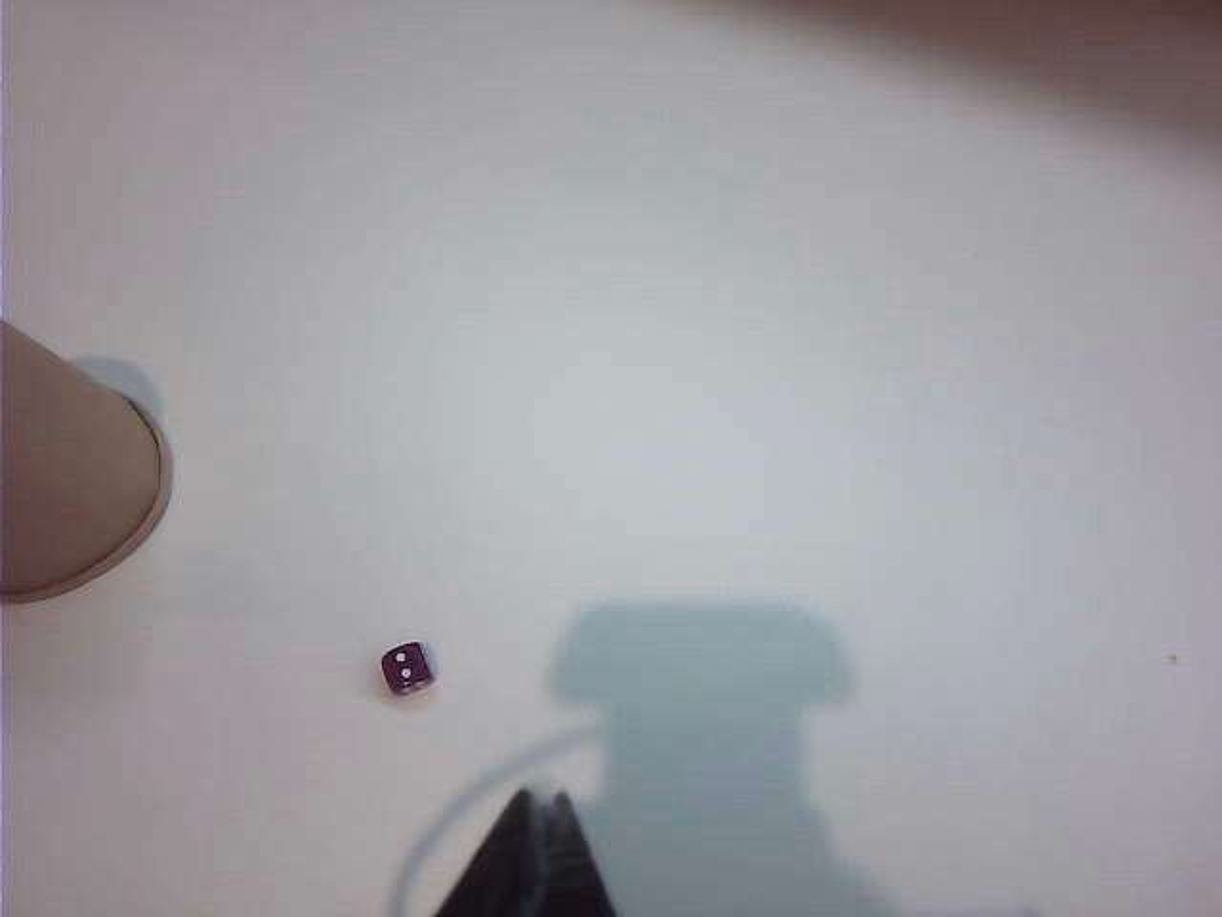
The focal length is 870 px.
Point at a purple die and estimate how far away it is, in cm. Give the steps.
Position in the image: (405, 671)
Edges: (399, 646), (417, 691)
Apparent span = √((417 − 399)² + (691 − 646)²) = 48 px
True span ≈ 1.4 cm
Distance = focal length × true span ÷ apparent span = 870 × 1.4 ÷ 48 = 25.4 cm
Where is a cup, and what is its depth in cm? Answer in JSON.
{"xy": [73, 488], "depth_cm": 24.5}
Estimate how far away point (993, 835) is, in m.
0.25
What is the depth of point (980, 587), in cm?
28.2
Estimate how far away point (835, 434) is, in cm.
30.1
